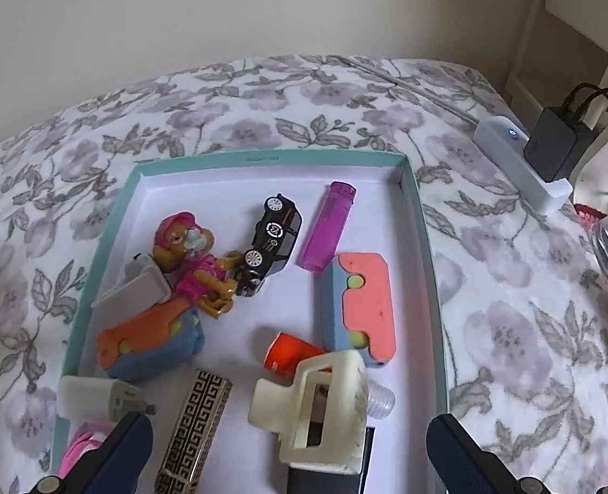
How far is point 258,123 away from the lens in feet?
1.082

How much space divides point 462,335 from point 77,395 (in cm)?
24.0

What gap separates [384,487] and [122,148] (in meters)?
0.397

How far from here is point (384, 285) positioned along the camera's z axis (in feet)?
0.638

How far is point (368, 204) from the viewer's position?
0.845 ft

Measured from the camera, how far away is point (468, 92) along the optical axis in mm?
384

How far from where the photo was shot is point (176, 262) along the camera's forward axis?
0.657 feet

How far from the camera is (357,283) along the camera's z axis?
196 mm

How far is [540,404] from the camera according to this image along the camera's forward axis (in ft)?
0.542

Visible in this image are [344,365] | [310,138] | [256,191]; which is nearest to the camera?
[344,365]

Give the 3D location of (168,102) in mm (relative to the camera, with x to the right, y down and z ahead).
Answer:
(-166, -194, 375)

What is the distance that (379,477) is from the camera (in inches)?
5.79

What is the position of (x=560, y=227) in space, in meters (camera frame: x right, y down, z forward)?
(0.246, -0.034, 0.252)

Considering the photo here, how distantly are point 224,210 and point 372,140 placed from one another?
6.19 inches

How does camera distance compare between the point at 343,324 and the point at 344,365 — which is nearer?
the point at 344,365

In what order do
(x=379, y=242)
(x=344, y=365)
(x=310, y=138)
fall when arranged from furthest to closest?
1. (x=310, y=138)
2. (x=379, y=242)
3. (x=344, y=365)

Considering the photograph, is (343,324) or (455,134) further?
(455,134)

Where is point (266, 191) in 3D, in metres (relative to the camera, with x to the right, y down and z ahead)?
(-0.030, -0.046, 0.267)

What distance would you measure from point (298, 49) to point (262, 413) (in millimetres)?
472

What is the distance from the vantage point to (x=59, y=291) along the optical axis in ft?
0.748

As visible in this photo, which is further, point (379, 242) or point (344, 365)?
point (379, 242)

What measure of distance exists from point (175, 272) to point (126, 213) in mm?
93

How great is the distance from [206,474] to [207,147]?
27.9 centimetres
